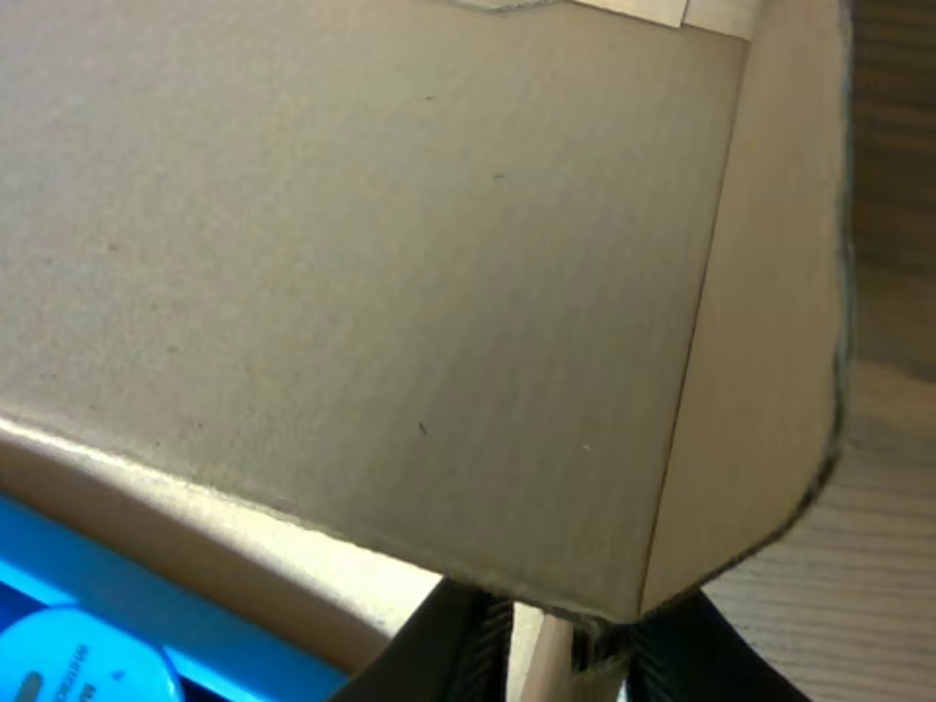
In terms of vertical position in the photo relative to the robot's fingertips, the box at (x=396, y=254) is further up.
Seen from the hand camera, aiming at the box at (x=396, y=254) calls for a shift up.
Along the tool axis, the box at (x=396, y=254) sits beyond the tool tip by 1.1 inches.
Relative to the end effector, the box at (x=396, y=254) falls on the left.
